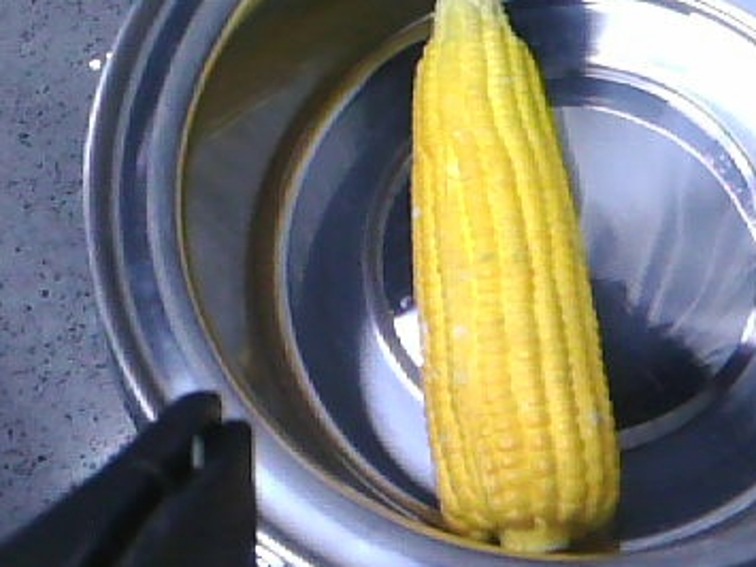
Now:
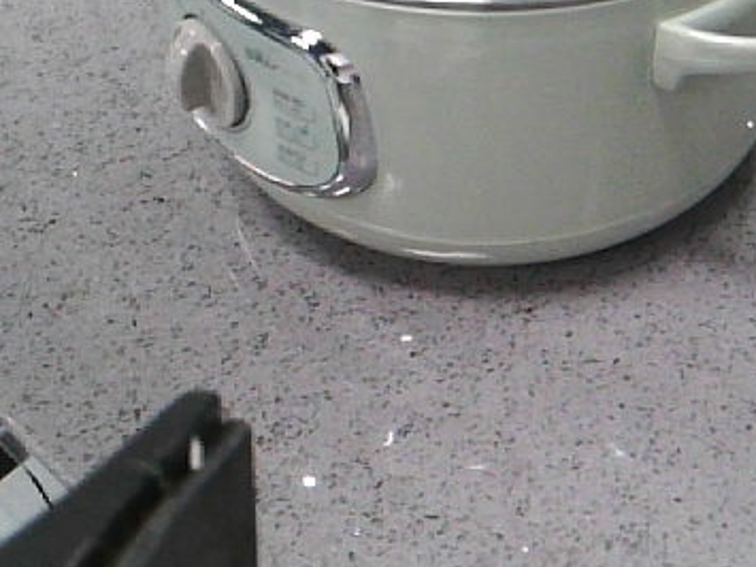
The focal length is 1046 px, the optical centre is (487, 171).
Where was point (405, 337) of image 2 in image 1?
out of view
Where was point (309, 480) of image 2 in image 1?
out of view
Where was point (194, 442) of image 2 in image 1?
on the gripper
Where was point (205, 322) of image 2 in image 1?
out of view
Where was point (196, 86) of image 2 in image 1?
hidden
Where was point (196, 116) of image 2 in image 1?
hidden
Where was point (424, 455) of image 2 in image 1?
out of view
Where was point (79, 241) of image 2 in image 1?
hidden
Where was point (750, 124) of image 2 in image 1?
out of view
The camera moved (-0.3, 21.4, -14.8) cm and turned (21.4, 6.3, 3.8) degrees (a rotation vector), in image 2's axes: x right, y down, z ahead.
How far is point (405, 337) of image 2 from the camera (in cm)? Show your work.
In image 1: out of view, so can't triangulate
Depth by eye: about 38.4 cm
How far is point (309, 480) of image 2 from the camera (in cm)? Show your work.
In image 1: out of view, so can't triangulate
Depth by eye: about 34.4 cm
